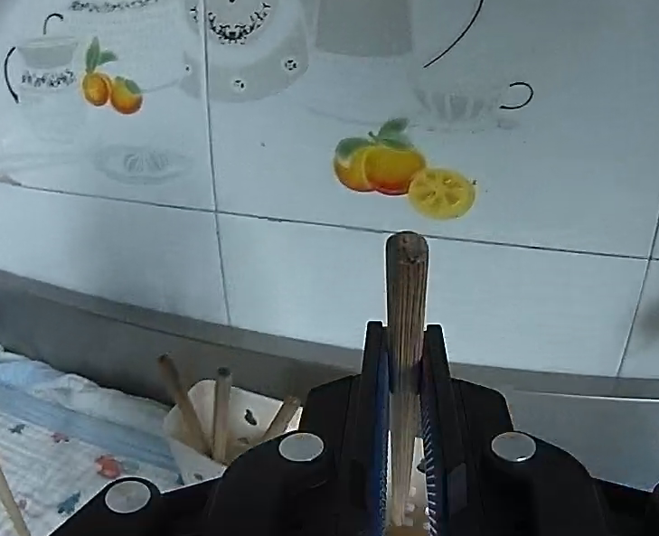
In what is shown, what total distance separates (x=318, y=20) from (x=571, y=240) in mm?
231

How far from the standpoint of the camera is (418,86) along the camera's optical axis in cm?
34.6

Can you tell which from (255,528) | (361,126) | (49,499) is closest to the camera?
(255,528)

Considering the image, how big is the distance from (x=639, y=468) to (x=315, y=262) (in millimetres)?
330

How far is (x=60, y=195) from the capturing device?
0.488 meters

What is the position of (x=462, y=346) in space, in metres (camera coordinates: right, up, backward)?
(0.104, -0.064, -0.430)

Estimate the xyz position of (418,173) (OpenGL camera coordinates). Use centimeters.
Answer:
(6.0, 6.4, -37.4)

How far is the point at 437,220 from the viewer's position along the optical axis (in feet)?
1.266

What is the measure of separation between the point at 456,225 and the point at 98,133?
1.006 ft

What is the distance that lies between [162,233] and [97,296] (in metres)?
0.127

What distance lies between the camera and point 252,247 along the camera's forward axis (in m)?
0.444

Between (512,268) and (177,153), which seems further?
(177,153)

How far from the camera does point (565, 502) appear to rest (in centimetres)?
6.5

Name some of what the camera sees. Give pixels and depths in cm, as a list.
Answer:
- holder (254,418): 38.0 cm

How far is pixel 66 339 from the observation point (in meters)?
0.541

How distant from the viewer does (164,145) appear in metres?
0.425

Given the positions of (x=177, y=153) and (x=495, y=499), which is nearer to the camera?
(x=495, y=499)

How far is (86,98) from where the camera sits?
428 millimetres
